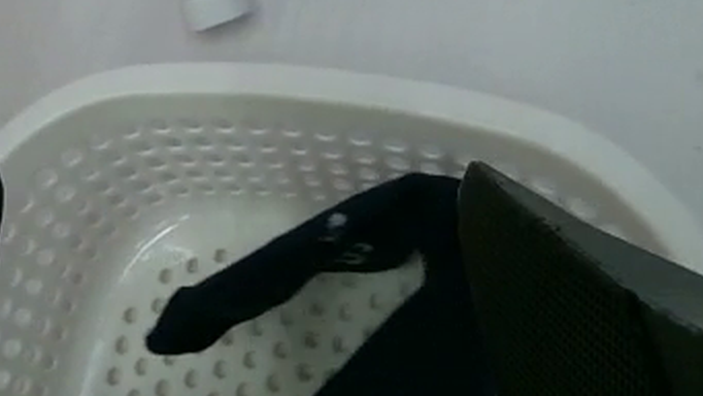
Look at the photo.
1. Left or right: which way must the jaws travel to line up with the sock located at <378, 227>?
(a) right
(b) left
a
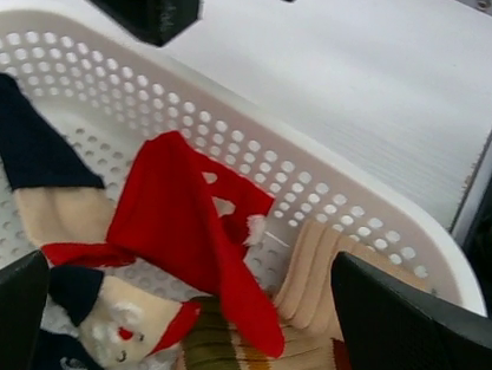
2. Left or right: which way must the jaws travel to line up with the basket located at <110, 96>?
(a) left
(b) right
a
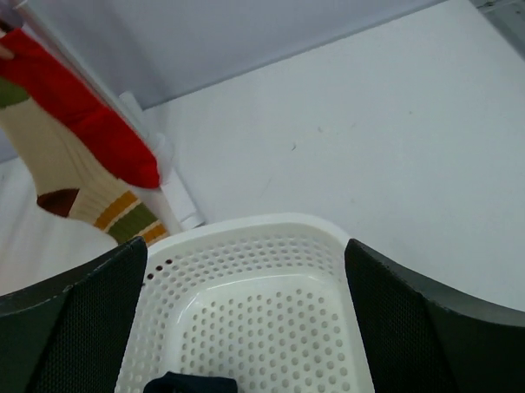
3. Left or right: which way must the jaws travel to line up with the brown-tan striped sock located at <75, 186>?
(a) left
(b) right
a
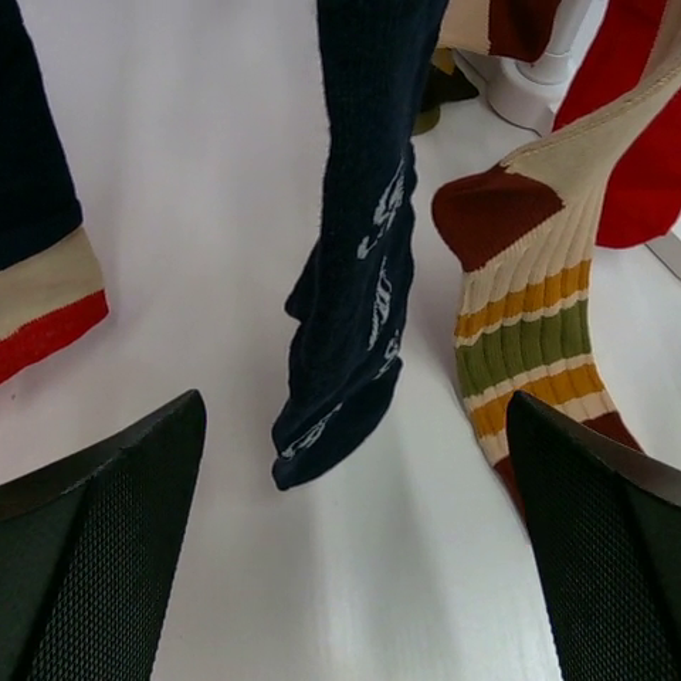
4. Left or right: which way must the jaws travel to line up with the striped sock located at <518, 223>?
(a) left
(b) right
b
